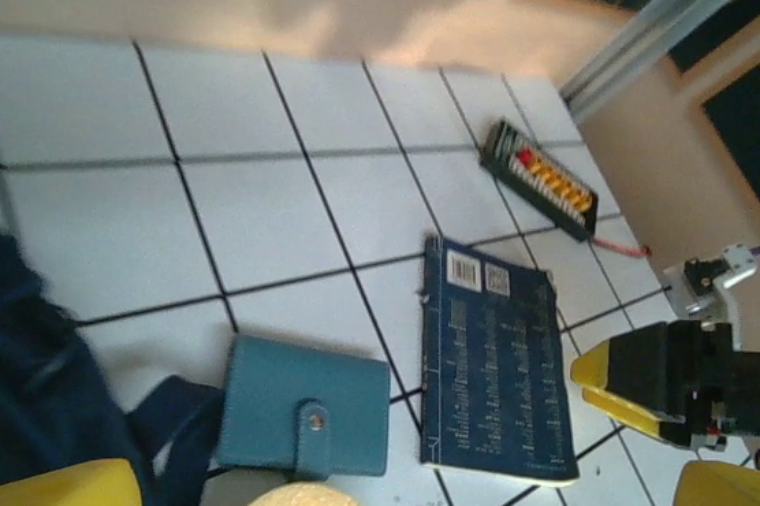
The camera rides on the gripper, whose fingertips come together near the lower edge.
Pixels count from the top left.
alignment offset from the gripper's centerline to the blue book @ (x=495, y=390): 7.2 cm to the right, then 17.8 cm down
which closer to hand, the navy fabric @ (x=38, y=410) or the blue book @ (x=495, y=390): the navy fabric
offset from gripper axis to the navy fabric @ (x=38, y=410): 14.7 cm to the left, then 6.7 cm down
